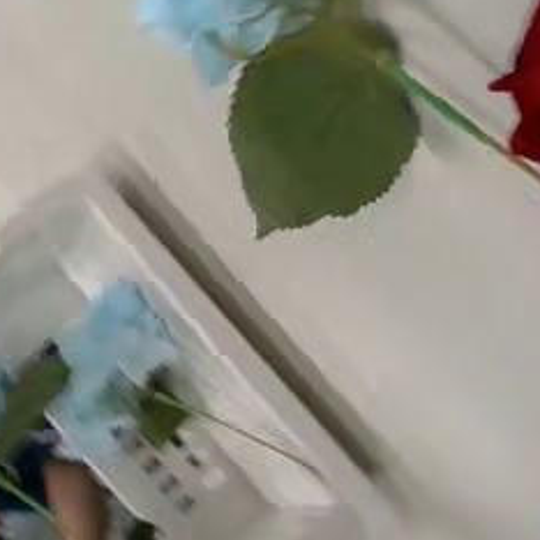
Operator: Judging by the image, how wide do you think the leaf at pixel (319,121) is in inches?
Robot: 3 inches.
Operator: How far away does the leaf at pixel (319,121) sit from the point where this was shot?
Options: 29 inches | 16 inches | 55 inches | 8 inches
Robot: 16 inches
